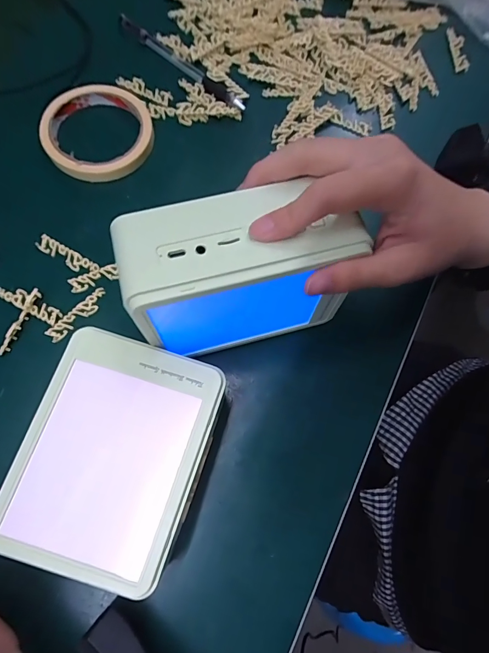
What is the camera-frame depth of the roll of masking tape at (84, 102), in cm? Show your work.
Opposite edges: (38, 133), (154, 133)
Actual span across the line of sight ~ 10.3 cm
Span in pixels = 154 - 38 = 116 px
Focal length ~ 360 px
Distance = focal length * actual span / span in pixels = 360 * 10.3 / 116 = 32.0 cm
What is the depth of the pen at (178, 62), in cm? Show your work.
Opposite edges: (119, 18), (245, 110)
Actual span across the line of sight ~ 14.7 cm
Span in pixels = sqrt((245 - 119)**2 + (110 - 18)**2) = 156 px
Distance = focal length * actual span / span in pixels = 360 * 14.7 / 156 = 33.9 cm
